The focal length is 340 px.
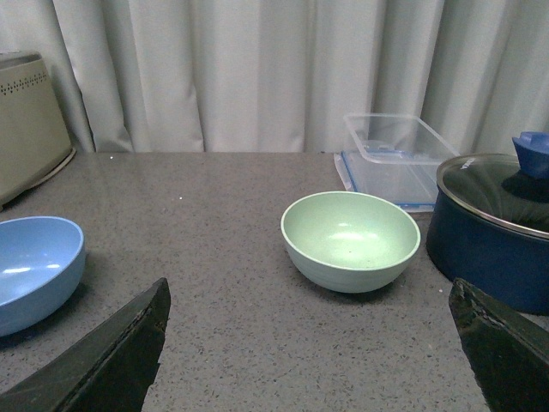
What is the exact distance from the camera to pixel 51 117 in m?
0.585

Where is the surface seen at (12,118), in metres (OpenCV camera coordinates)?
(-0.384, -0.135, 0.494)

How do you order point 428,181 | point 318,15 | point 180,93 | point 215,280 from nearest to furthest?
1. point 215,280
2. point 428,181
3. point 318,15
4. point 180,93

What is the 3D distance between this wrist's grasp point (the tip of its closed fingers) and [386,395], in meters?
0.206

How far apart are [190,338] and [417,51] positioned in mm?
570

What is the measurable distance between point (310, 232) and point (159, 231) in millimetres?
200

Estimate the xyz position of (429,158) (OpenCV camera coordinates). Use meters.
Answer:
(0.251, -0.085, 0.553)

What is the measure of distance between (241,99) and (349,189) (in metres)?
0.262

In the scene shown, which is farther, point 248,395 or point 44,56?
point 44,56

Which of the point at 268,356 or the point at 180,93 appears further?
the point at 180,93

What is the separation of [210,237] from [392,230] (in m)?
0.218

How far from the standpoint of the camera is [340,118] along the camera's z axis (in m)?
0.643

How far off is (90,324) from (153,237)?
0.140 m

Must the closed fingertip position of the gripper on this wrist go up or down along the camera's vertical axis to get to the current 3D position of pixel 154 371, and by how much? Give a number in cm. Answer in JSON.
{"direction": "down", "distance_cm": 2.0}

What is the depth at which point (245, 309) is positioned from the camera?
0.328 m

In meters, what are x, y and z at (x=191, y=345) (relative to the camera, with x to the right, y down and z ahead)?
(-0.072, 0.116, 0.293)

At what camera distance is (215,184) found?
56.1 cm

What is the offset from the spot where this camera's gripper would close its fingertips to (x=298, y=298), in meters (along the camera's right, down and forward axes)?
(0.016, 0.065, 0.239)

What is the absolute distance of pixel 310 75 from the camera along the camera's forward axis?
0.609 meters

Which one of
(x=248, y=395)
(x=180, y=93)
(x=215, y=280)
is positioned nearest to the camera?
(x=248, y=395)

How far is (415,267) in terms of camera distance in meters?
0.379

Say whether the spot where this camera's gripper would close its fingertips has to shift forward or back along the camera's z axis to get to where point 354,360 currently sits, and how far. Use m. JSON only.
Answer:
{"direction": "forward", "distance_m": 0.179}

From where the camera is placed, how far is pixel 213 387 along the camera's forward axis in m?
0.259

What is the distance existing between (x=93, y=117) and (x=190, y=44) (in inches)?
8.94

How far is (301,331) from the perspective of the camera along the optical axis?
30.4 cm

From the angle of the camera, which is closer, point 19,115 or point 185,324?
point 185,324

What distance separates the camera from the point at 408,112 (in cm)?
63.3
